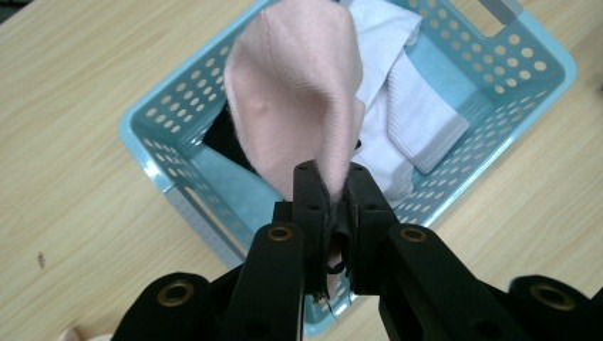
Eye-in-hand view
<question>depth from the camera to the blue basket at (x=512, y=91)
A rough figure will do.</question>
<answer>The depth is 29 centimetres.</answer>
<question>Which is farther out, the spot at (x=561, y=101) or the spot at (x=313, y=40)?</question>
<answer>The spot at (x=561, y=101) is the more distant one.</answer>
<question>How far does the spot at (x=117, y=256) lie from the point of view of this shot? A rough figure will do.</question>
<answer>The spot at (x=117, y=256) sits about 29 centimetres away.</answer>
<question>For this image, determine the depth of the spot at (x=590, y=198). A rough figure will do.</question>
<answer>It's about 31 centimetres away.</answer>
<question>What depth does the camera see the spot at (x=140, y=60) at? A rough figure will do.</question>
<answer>Its depth is about 32 centimetres.</answer>
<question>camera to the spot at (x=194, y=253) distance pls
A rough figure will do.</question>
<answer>That's 30 centimetres.</answer>
